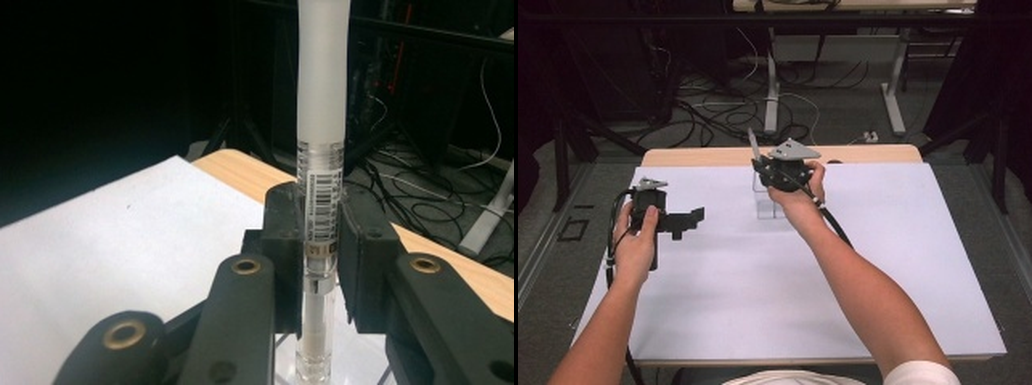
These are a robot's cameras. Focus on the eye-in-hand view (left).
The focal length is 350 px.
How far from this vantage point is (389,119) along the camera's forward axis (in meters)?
1.822

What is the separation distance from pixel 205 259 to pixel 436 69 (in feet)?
5.060

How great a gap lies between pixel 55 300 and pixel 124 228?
0.095 metres

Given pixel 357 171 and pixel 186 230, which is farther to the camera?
pixel 357 171

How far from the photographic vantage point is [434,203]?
57.22 inches

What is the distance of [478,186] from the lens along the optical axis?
1557 millimetres

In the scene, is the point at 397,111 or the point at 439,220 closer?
the point at 439,220

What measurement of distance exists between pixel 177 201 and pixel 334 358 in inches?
9.78

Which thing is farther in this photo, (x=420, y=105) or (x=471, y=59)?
(x=420, y=105)

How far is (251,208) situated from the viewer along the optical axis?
15.75 inches

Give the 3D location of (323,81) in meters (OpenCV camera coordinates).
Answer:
(0.016, -0.027, 0.082)

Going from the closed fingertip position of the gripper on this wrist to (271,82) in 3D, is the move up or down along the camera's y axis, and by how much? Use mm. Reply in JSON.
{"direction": "up", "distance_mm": 461}

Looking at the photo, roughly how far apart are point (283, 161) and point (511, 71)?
1.027m

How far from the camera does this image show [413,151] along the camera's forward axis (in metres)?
1.833

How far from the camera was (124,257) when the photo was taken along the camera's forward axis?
1.120ft

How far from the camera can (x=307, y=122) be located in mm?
87

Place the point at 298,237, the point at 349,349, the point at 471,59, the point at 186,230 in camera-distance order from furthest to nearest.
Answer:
the point at 471,59 → the point at 186,230 → the point at 349,349 → the point at 298,237

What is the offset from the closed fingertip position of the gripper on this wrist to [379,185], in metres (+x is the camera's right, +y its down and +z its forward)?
(0.549, -0.042, 1.453)

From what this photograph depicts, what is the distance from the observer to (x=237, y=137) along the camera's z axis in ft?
4.660

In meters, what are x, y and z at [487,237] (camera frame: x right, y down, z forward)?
(0.865, 0.172, 1.236)

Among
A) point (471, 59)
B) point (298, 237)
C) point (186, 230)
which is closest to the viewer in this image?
point (298, 237)

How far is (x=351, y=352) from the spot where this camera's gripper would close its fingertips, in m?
0.187

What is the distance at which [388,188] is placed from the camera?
155.2 cm

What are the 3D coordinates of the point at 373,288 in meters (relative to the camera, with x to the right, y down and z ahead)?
(0.027, 0.022, 0.077)

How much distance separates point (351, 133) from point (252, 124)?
19.66 inches

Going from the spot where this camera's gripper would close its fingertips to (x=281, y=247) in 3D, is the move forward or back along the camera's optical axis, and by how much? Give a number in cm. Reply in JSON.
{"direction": "back", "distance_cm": 3.2}

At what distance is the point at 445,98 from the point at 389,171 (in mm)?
429
